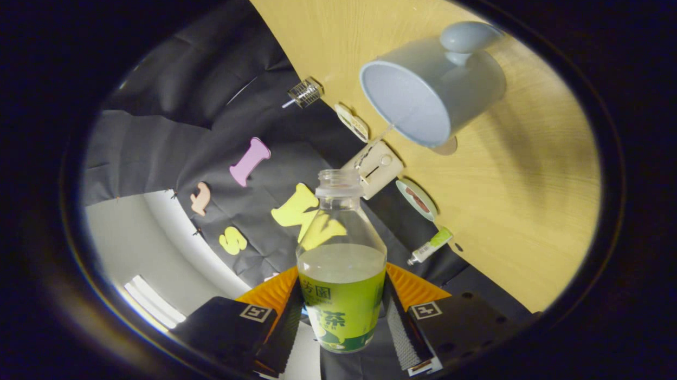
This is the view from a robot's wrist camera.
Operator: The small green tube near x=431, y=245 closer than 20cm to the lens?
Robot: no
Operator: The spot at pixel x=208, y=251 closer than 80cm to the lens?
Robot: no
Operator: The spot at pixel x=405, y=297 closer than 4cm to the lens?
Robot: no
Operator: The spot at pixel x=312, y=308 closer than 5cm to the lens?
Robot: no
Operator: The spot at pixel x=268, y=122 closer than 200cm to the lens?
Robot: yes
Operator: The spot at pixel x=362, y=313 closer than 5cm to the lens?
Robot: no
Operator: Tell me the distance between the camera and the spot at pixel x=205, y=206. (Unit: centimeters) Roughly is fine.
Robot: 100
